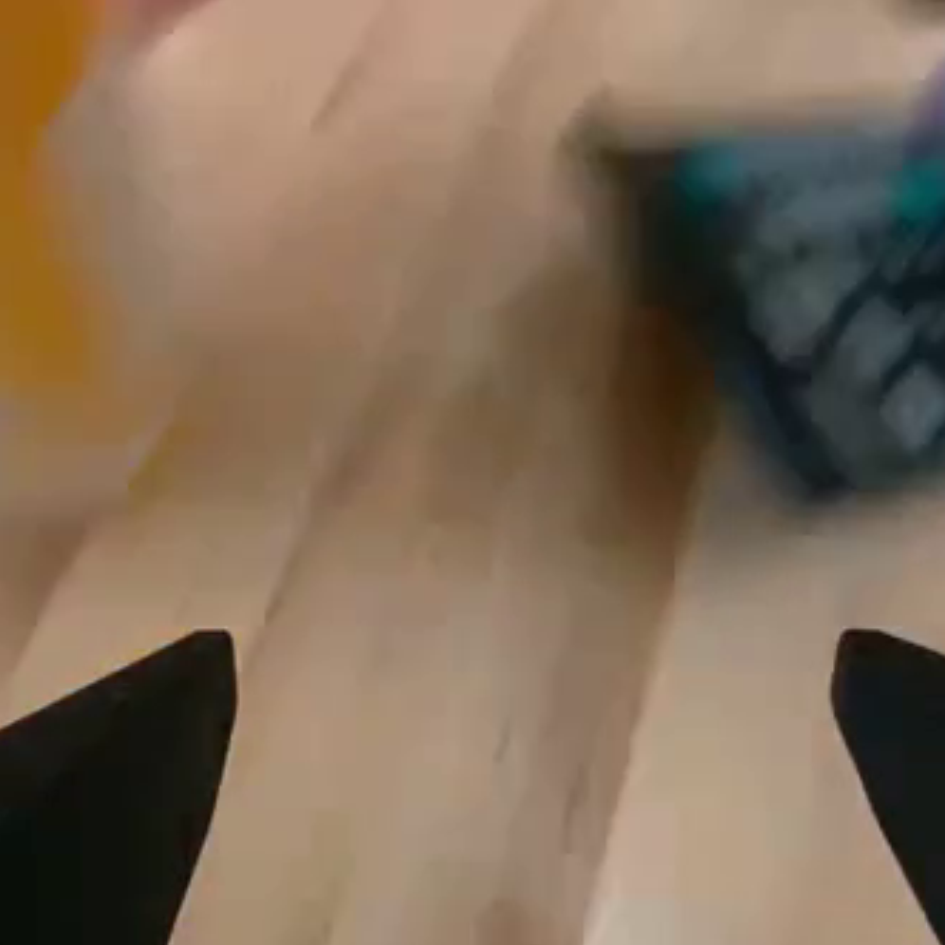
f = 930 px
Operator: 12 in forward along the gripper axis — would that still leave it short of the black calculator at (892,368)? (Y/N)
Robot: N.
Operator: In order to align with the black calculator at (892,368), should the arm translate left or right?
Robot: The answer is right.
